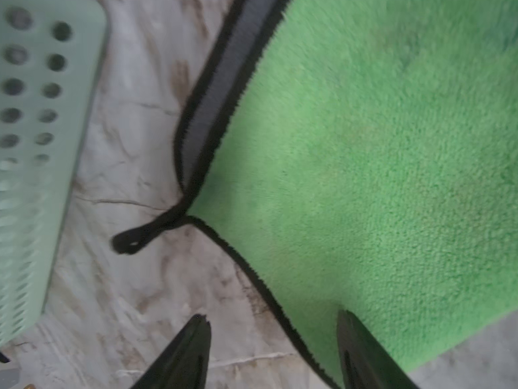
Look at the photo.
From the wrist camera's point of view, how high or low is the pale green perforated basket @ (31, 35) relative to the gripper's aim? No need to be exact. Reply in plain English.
102 mm up relative to the gripper axis.

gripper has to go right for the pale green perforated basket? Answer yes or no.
no

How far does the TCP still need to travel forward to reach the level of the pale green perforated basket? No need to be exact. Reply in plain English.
About 48 mm.

